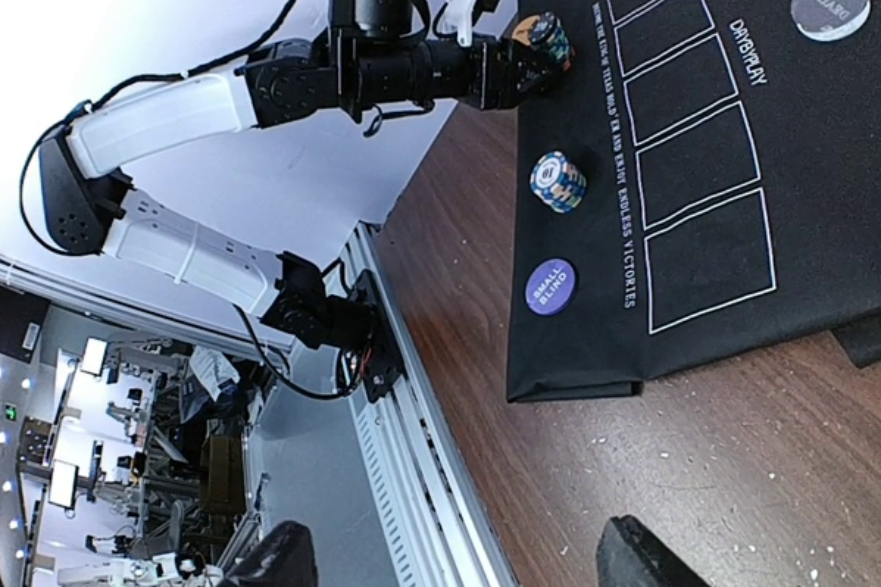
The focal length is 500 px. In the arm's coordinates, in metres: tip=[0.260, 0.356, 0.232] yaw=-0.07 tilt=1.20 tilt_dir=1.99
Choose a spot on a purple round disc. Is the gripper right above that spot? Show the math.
Purple round disc: pixel (550, 284)
Going straight down, the gripper lands at: (773, 513)
Offset right in the image: about -0.126 m
Offset up in the image: about 0.202 m
Image right, in the arm's axes = (cos(yaw), sin(yaw)) = (cos(-0.07), sin(-0.07)) = (0.998, -0.070)
Image up, in the arm's axes = (-sin(yaw), cos(yaw)) = (0.070, 0.998)
Move = offset right * image right + offset up * image up = -0.126 * (0.998, -0.070) + 0.202 * (0.070, 0.998) = (-0.112, 0.210) m
Target = tip + move = (0.260, 0.356) + (-0.112, 0.210) = (0.148, 0.566) m
Distance to move = sqrt((-0.112)^2 + 0.210^2) = 0.238 m
Lined up (within 0.02 m)? 0.238 >= 0.02, so no
